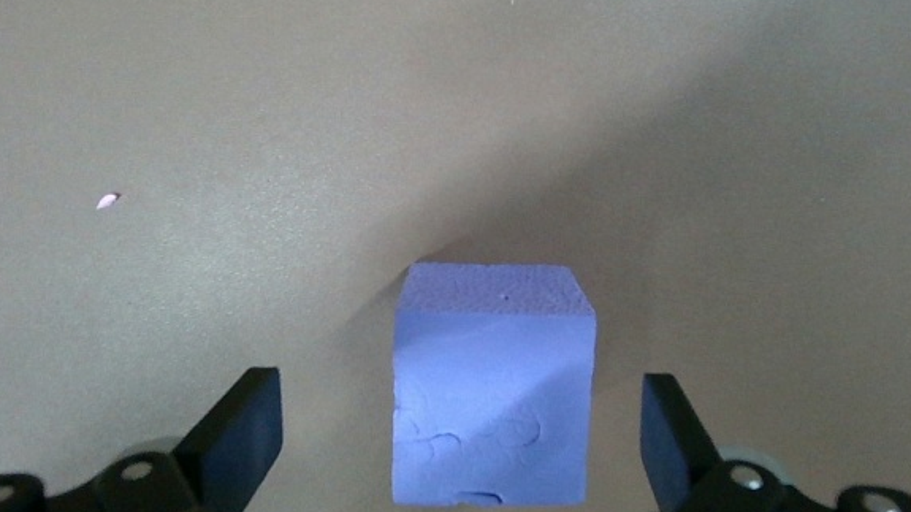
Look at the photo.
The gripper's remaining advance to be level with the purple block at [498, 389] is 17 mm.
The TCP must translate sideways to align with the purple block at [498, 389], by 10 mm right.
